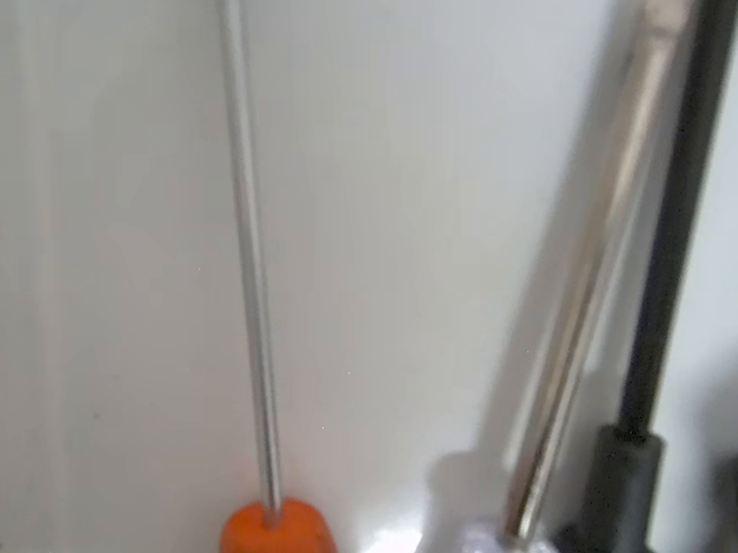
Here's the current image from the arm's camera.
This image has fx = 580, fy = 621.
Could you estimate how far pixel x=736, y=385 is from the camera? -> Looks like 9.5 centimeters.
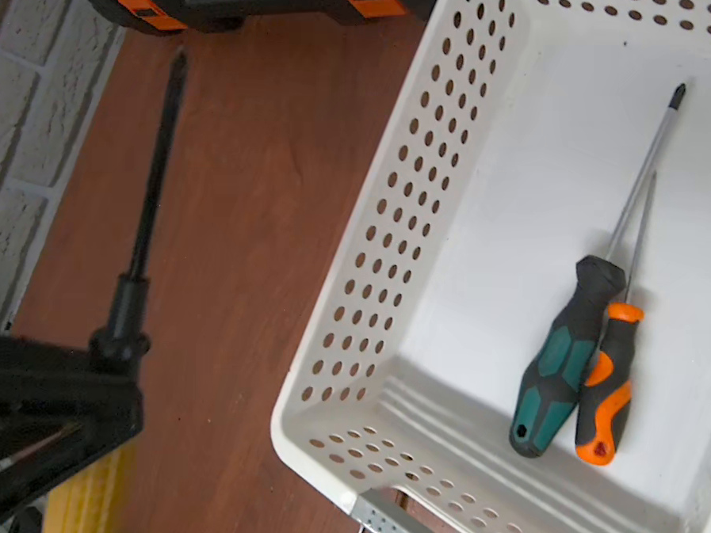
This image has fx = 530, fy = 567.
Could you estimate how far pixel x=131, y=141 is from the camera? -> Looks like 57.7 centimeters.
